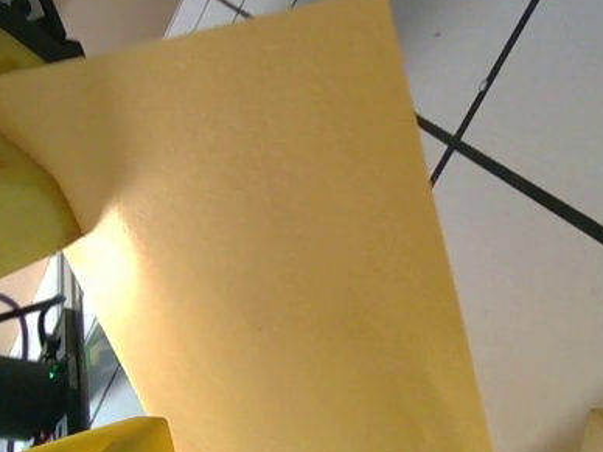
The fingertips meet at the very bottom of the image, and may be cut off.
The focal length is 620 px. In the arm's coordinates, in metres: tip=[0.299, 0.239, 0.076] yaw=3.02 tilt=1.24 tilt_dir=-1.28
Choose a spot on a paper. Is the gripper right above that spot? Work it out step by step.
Paper: pixel (261, 267)
Where the gripper would land: (395, 450)
Gap right in the image ≈ 0.000 m
Gap up in the image ≈ 0.022 m
Image right, in the arm's axes = (cos(yaw), sin(yaw)) = (cos(3.02), sin(3.02)) = (-0.993, 0.121)
Image up, in the arm's axes = (-sin(yaw), cos(yaw)) = (-0.121, -0.993)
Move = gap right * image right + gap up * image up = 0.000 * (-0.993, 0.121) + 0.022 * (-0.121, -0.993) = (-0.003, -0.022) m
Target = tip + move = (0.299, 0.239) + (-0.003, -0.022) = (0.296, 0.217) m
Distance to move = sqrt((-0.003)^2 + (-0.022)^2) = 0.022 m
Lined up (within 0.02 m)? 0.022 >= 0.02, so no
